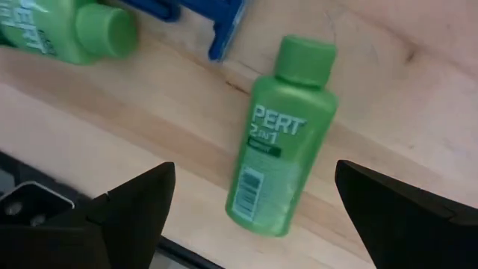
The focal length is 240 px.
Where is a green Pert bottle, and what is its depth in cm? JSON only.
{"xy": [293, 108], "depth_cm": 10.1}
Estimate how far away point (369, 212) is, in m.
0.09
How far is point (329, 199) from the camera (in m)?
0.14
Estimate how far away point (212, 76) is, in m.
0.12
